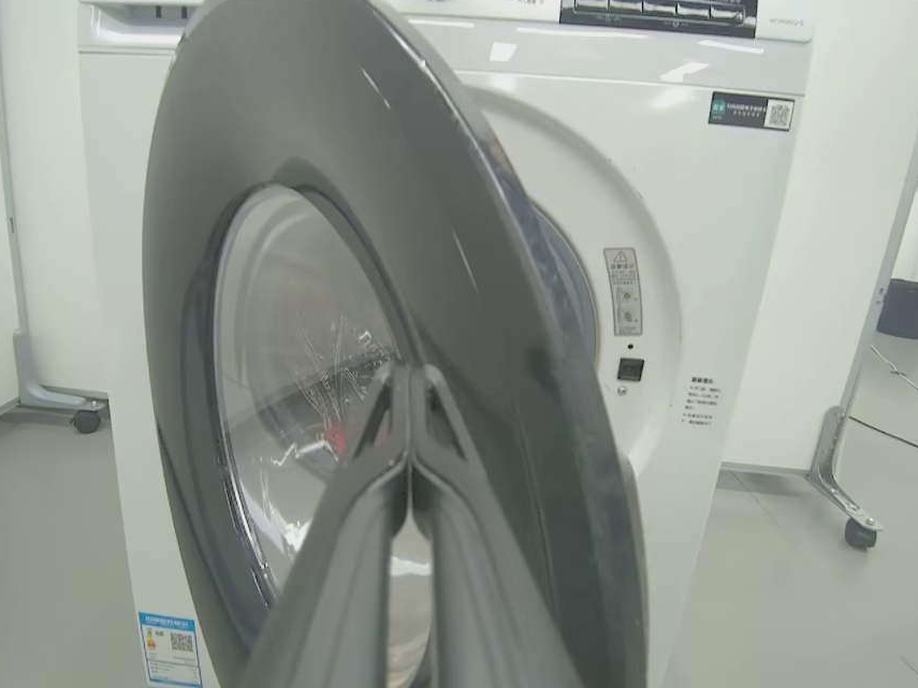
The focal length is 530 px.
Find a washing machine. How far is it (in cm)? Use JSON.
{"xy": [538, 133], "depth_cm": 42.3}
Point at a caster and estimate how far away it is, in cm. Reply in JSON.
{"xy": [862, 536], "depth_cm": 99.5}
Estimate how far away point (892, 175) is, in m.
0.94
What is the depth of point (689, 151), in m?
0.41
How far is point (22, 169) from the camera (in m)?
1.06
